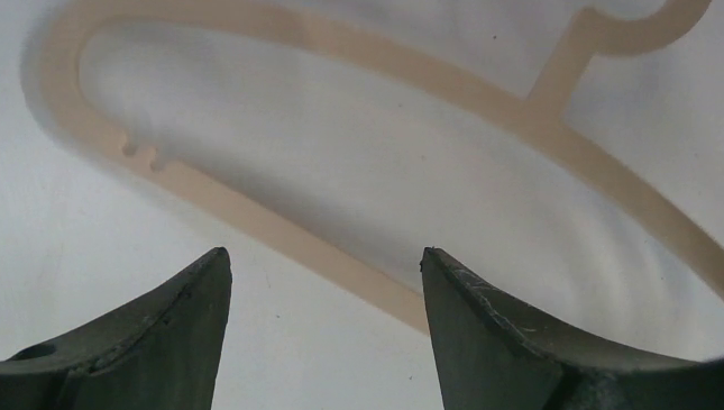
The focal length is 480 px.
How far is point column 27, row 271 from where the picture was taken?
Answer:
0.210 meters
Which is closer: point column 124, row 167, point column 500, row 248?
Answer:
point column 124, row 167
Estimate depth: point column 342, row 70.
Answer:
0.258 meters
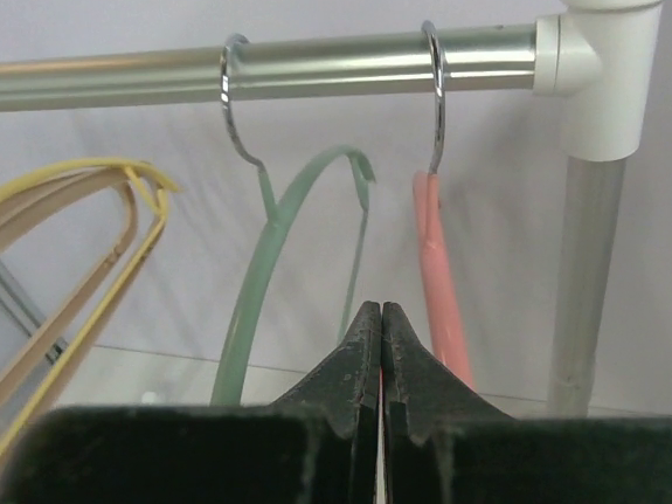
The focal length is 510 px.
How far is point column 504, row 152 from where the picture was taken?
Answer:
0.446 meters
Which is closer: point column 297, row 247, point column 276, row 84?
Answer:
point column 276, row 84
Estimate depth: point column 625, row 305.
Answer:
0.504 meters
